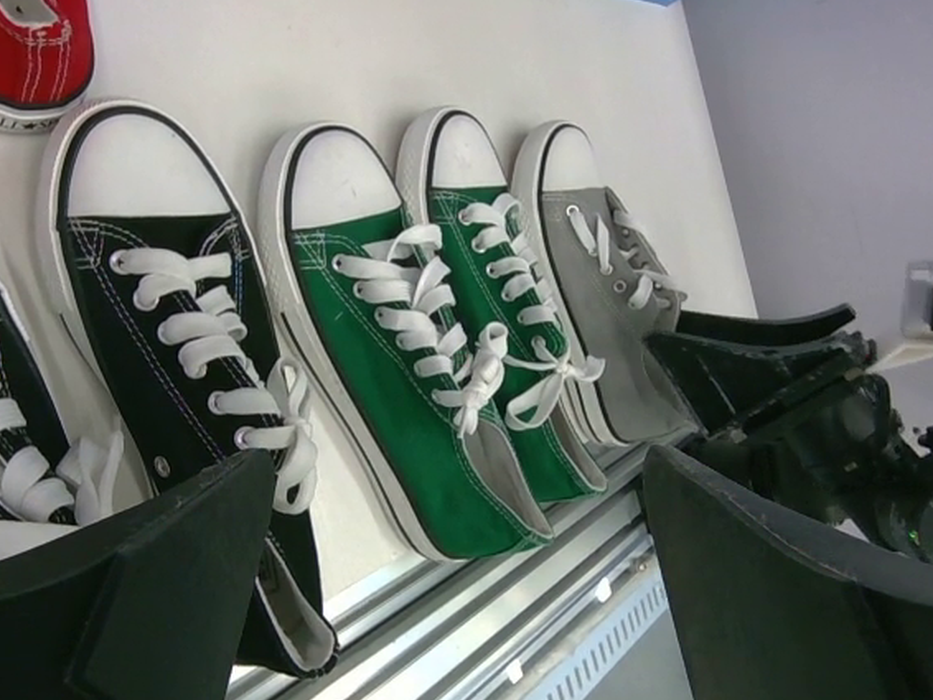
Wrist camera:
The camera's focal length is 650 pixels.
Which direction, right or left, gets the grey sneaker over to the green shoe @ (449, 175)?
left
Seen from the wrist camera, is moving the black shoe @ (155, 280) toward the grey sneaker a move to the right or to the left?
right
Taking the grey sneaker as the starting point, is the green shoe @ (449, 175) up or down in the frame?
up
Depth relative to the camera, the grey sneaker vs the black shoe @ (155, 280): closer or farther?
farther
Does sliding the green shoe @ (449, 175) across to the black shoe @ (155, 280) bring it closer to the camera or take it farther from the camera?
closer
